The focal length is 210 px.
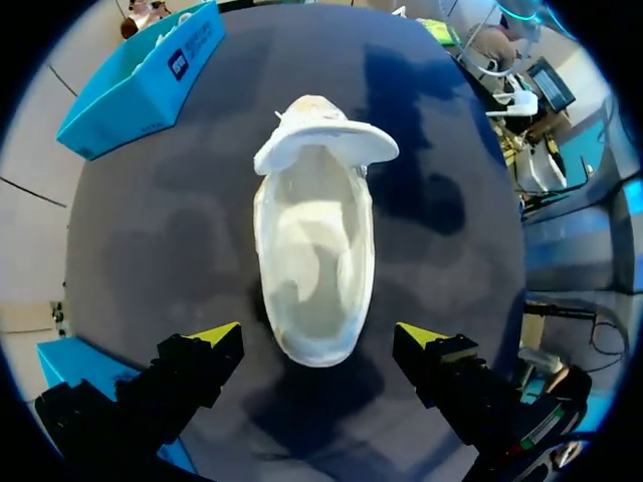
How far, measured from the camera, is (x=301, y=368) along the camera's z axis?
225 mm

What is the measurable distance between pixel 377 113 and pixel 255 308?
0.327 metres

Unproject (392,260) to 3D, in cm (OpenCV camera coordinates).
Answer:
(8.8, 1.7, 24.8)

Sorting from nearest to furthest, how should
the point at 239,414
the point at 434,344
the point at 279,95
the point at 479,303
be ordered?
the point at 434,344 → the point at 239,414 → the point at 479,303 → the point at 279,95

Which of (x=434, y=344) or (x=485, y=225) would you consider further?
(x=485, y=225)

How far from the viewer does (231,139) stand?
0.257m

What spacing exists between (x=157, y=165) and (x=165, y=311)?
0.224 m

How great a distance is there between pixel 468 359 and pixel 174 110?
44.7 centimetres

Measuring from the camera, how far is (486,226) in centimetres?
26.5

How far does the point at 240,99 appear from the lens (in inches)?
10.56

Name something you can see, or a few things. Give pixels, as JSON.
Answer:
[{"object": "shoe tongue", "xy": [360, 146]}]

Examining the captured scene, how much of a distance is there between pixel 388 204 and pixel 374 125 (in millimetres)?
129

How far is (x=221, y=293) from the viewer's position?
0.230 meters

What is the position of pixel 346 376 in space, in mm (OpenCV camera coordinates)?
(33, 160, 226)

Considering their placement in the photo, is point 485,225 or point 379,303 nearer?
point 379,303

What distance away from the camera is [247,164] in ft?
0.830

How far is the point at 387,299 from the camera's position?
0.241m

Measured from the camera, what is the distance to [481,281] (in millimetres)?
252
